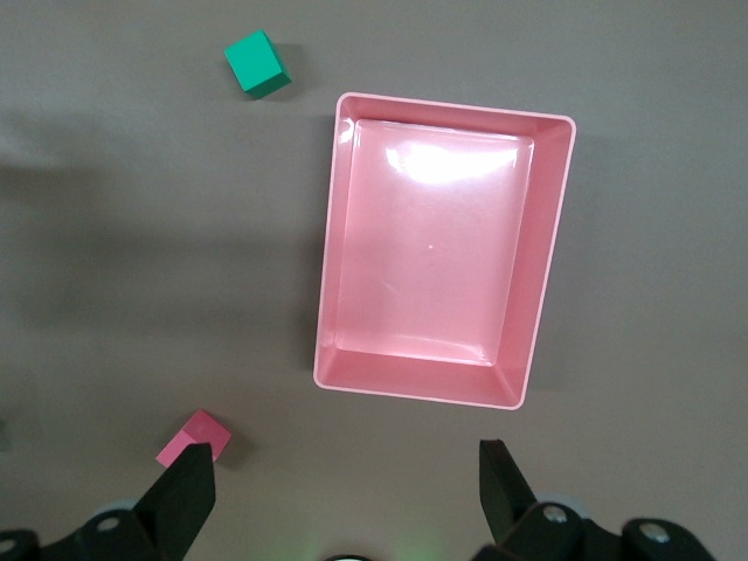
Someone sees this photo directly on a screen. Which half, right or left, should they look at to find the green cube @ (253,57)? Left
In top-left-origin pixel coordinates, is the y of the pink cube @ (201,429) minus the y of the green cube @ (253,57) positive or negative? Positive
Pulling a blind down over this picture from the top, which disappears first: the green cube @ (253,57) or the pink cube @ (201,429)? The green cube
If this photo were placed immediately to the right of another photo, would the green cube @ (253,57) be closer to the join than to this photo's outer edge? Yes
